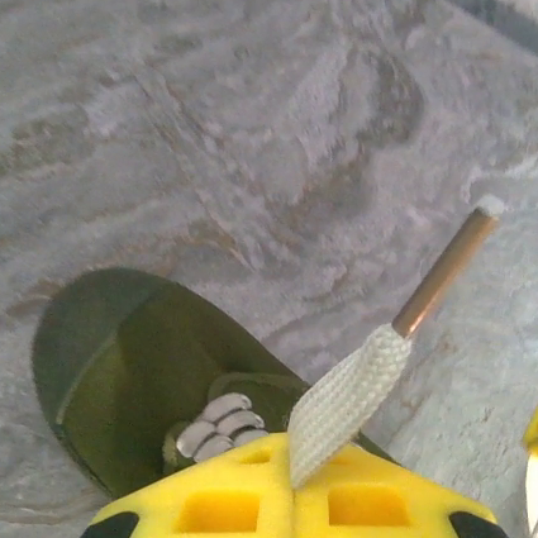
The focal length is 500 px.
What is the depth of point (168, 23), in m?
0.40
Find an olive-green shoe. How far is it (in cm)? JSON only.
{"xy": [134, 353], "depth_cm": 23.6}
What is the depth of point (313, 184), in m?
0.36
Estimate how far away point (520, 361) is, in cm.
33.2
